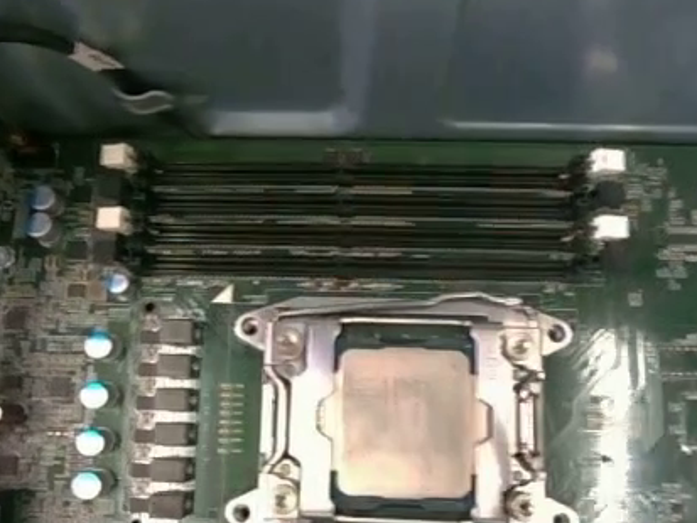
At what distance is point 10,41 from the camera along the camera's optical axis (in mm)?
168

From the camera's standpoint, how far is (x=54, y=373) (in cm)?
20.3

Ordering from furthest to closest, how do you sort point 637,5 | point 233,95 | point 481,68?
point 233,95 > point 481,68 > point 637,5

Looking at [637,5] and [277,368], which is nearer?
[637,5]

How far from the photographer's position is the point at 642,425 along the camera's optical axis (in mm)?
200

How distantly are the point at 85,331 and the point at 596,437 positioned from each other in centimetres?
16.0

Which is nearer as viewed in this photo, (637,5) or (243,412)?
(637,5)

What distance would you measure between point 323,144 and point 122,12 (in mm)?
76

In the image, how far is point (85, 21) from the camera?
6.67 inches

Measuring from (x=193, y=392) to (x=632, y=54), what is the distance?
153mm

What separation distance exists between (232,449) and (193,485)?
0.61 inches

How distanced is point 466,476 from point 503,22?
0.121 m

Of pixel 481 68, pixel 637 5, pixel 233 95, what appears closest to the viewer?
pixel 637 5

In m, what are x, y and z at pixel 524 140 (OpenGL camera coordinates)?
(0.057, 0.039, -0.221)

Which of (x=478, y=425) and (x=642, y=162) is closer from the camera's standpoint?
(x=478, y=425)

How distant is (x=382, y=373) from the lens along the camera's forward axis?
196 millimetres

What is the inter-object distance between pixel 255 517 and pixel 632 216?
149 millimetres

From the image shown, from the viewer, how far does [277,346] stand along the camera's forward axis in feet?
0.654

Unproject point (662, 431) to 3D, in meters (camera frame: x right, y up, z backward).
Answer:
(0.094, -0.051, -0.200)

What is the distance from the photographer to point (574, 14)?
6.33 inches

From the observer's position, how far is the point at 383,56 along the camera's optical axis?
0.180m

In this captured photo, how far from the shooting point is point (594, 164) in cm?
20.2

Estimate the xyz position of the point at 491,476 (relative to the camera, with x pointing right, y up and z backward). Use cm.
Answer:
(4.1, -6.2, -19.0)
